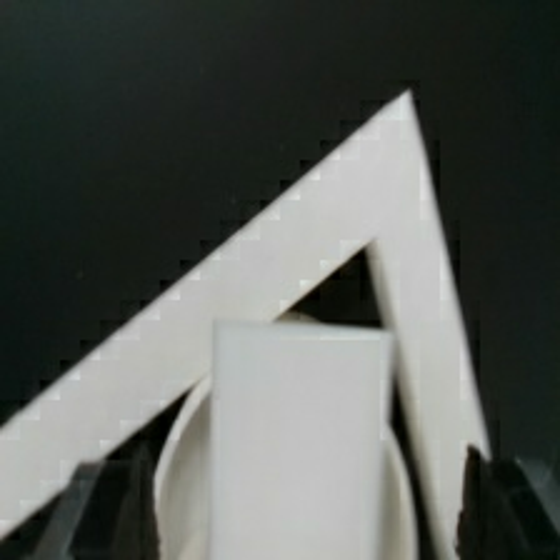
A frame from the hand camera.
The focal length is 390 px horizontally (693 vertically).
<question>For this photo, is pixel [343, 78] or pixel [393, 111] closer to the camera? Return JSON.</question>
<answer>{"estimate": "pixel [393, 111]"}</answer>
<question>Seen from the camera, which is farther off, pixel [286, 518] or pixel [396, 346]? Return JSON.</question>
<answer>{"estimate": "pixel [396, 346]"}</answer>
<question>farther from camera: pixel [373, 343] or pixel [313, 128]? Return JSON.</question>
<answer>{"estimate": "pixel [313, 128]"}</answer>
<question>Does pixel [96, 426] fall at a range of less than 20 centimetres from the camera? Return JSON.</question>
<answer>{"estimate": true}</answer>
